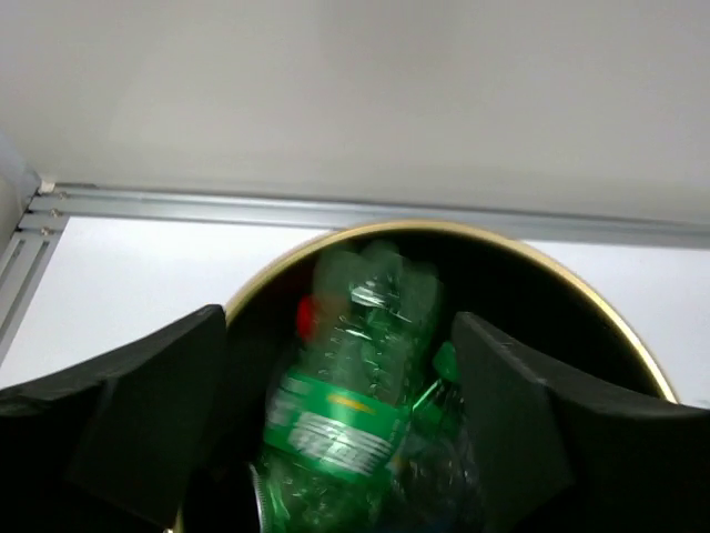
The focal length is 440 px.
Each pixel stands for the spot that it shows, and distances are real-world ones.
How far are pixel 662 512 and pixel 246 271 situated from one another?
1.637ft

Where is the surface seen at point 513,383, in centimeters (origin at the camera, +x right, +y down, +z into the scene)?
(3.4, 2.4, 9.4)

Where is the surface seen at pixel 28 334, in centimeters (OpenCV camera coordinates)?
(-35.3, 6.9, 46.6)

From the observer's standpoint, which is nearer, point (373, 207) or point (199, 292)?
point (199, 292)

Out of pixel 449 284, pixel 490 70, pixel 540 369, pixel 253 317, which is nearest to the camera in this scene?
pixel 540 369

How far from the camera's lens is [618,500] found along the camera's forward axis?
6.0cm

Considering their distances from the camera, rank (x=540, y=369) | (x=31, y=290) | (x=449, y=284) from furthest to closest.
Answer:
1. (x=31, y=290)
2. (x=449, y=284)
3. (x=540, y=369)

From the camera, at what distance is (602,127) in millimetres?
467

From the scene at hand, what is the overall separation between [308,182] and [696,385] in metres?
0.507

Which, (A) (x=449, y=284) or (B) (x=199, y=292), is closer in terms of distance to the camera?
(A) (x=449, y=284)

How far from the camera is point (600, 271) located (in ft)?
1.801

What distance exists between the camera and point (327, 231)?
56.1cm

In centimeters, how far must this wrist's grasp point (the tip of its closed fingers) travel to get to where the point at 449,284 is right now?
14.3

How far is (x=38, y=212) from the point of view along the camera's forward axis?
563 millimetres

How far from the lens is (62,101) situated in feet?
1.555

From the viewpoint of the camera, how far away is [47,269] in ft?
1.675

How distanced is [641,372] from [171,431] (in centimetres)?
20.5

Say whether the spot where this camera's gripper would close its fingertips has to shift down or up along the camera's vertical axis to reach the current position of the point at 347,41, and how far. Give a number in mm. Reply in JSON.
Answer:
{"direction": "up", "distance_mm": 228}

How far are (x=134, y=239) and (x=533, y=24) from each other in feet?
1.611

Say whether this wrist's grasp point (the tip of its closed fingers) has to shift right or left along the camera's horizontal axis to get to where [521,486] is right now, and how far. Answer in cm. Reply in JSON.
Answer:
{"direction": "right", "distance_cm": 4.0}

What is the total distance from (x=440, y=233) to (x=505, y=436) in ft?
0.500

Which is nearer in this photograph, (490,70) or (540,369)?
(540,369)

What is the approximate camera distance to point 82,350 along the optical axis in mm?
461

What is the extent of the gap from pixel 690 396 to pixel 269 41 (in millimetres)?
570

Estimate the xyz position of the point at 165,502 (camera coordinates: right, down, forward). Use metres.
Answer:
(-0.047, 0.057, 0.106)

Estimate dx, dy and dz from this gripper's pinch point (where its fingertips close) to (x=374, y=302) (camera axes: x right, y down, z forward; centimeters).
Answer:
(1.6, 0.0, 8.4)

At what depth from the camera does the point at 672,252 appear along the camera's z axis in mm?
571
